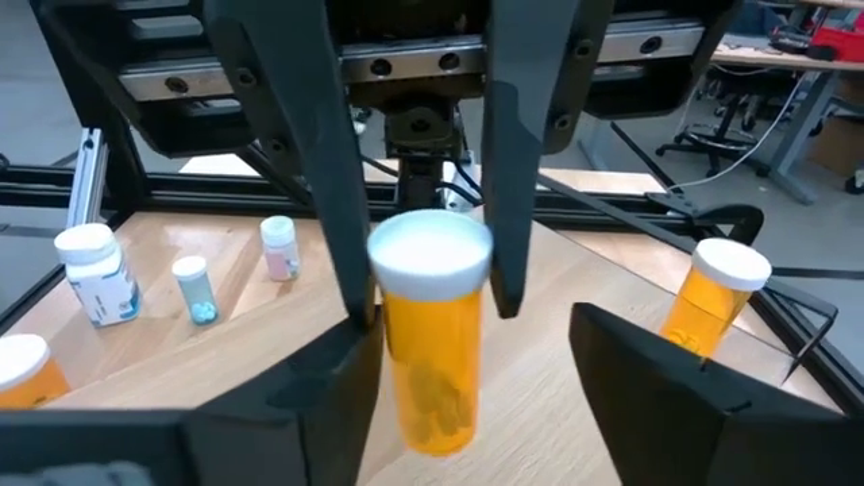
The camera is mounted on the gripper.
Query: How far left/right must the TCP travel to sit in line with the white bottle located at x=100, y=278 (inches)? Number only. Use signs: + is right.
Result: -11.5
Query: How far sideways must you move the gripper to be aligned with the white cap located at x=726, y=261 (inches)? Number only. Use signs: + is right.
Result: 4.1
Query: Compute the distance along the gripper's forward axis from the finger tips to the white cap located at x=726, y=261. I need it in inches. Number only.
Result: 2.4
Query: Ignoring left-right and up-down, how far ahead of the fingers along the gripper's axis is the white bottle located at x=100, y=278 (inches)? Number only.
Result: 9.3
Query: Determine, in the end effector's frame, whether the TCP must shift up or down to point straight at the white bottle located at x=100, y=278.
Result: down
